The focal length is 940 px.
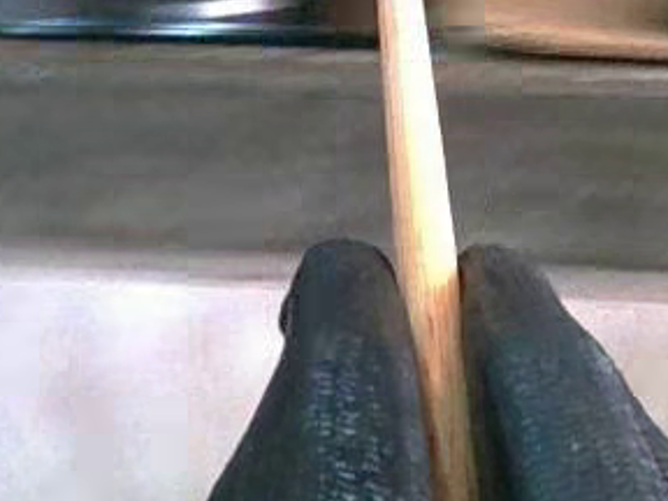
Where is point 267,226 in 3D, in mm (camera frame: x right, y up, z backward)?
(-28, 10, -388)

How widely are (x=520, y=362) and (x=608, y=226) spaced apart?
0.307 metres

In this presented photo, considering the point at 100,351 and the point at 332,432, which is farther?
the point at 100,351

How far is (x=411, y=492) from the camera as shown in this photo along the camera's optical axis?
0.203 feet

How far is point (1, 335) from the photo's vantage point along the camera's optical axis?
44.3 cm

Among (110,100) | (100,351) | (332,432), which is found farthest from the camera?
(100,351)

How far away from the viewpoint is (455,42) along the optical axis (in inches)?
13.60

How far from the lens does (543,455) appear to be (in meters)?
0.065

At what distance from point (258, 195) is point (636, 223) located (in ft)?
0.488

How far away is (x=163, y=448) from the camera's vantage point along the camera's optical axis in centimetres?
45.9

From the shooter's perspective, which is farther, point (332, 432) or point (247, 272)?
point (247, 272)

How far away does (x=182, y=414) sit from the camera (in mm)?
446

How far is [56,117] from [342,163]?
0.117 metres

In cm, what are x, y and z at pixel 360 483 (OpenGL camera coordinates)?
(0.2, -1.5, -6.1)

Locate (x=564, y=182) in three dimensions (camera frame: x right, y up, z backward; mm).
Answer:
(87, 26, -359)

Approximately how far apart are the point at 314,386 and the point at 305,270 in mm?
22

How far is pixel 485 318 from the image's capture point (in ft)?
0.264

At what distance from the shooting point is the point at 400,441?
6.5 centimetres

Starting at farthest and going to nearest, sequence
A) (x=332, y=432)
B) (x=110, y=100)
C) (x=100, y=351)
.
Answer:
(x=100, y=351)
(x=110, y=100)
(x=332, y=432)

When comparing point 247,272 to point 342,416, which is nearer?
point 342,416

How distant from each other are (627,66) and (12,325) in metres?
0.292

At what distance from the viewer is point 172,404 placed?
44.5 centimetres

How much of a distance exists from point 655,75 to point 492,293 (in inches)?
10.96
